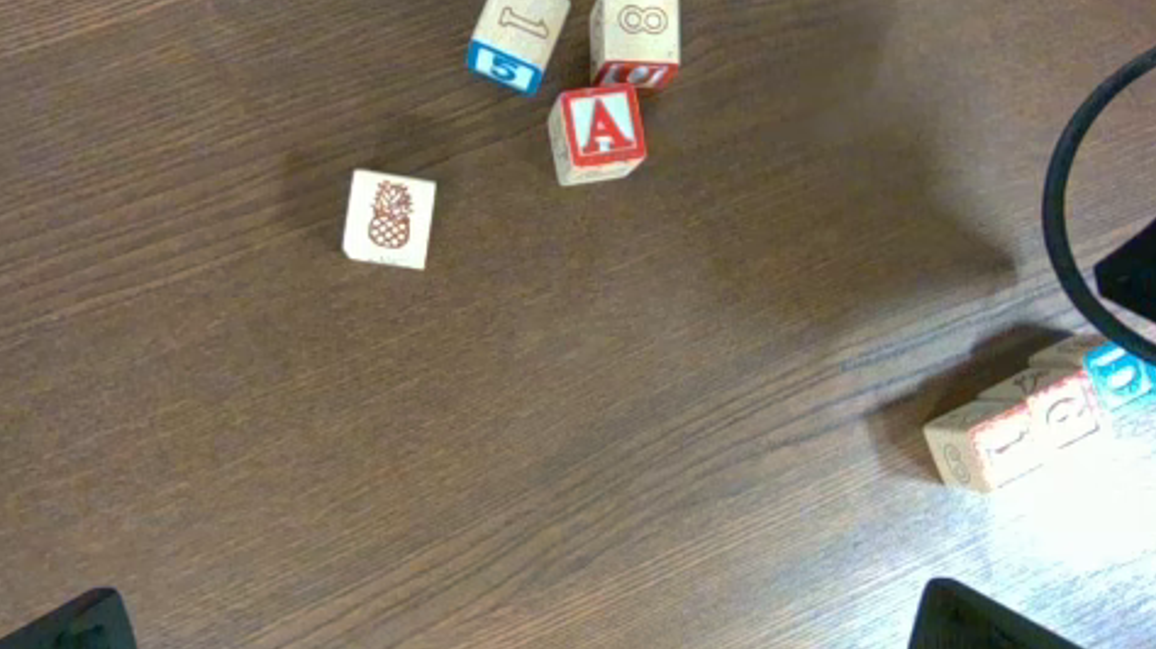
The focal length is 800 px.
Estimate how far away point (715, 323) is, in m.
0.338
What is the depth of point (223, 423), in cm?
30.9
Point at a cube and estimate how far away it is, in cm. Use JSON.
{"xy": [523, 15], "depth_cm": 30.0}
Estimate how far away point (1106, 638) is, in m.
0.358
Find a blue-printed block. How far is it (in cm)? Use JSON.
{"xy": [491, 62], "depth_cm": 31.1}
